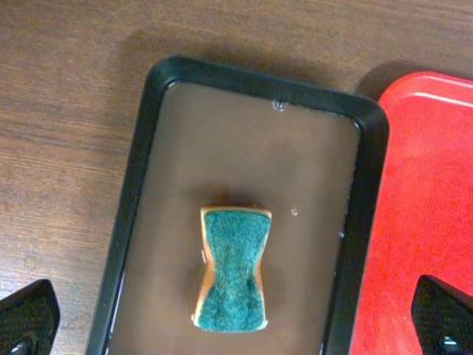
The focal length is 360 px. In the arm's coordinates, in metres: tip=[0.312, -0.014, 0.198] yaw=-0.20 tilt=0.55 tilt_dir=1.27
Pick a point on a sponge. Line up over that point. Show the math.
Sponge: pixel (235, 226)
Going straight down, the gripper lands at: (221, 235)
Offset right in the picture: about 0.010 m
Offset up in the picture: about 0.007 m
Picture right, in the arm's axes = (cos(yaw), sin(yaw)) = (cos(-0.20), sin(-0.20)) = (0.980, -0.199)
Picture up, in the arm's axes = (-sin(yaw), cos(yaw)) = (0.199, 0.980)
Move = offset right * picture right + offset up * picture up = 0.010 * (0.980, -0.199) + 0.007 * (0.199, 0.980) = (0.011, 0.005) m
Goal = tip + move = (0.312, -0.014) + (0.011, 0.005) = (0.323, -0.009) m
Length of the move = sqrt(0.011^2 + 0.005^2) = 0.012 m
Lined up before the move (within 0.02 m)? 0.012 < 0.02, so yes
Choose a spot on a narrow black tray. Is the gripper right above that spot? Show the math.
Narrow black tray: pixel (176, 69)
Going straight down, the gripper lands at: (221, 235)
Offset right in the picture: about -0.038 m
Offset up in the picture: about 0.129 m
Picture right, in the arm's axes = (cos(yaw), sin(yaw)) = (cos(-0.20), sin(-0.20)) = (0.980, -0.199)
Picture up, in the arm's axes = (-sin(yaw), cos(yaw)) = (0.199, 0.980)
Move = offset right * picture right + offset up * picture up = -0.038 * (0.980, -0.199) + 0.129 * (0.199, 0.980) = (-0.012, 0.134) m
Goal = tip + move = (0.312, -0.014) + (-0.012, 0.134) = (0.300, 0.120) m
Length of the move = sqrt((-0.012)^2 + 0.134^2) = 0.135 m
Lined up (within 0.02 m)? 0.135 >= 0.02, so no
